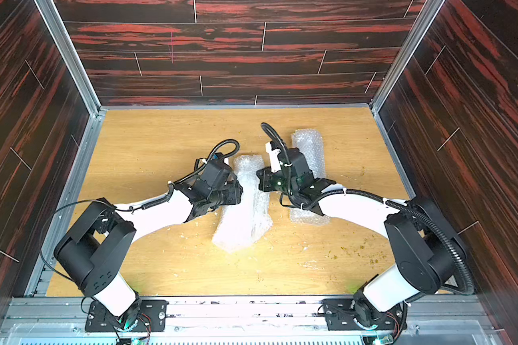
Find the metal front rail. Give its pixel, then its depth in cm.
(193, 322), 74.3 cm
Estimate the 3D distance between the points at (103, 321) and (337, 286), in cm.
62.2
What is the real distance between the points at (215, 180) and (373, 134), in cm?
75.2
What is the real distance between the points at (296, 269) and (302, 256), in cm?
4.0
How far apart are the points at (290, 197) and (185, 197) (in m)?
0.26
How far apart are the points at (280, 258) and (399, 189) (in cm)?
48.6
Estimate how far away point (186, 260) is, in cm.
84.5
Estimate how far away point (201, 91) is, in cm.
118.9
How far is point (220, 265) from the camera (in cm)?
83.2
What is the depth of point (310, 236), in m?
0.88
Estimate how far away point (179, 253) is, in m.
0.85
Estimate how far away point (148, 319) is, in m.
0.74
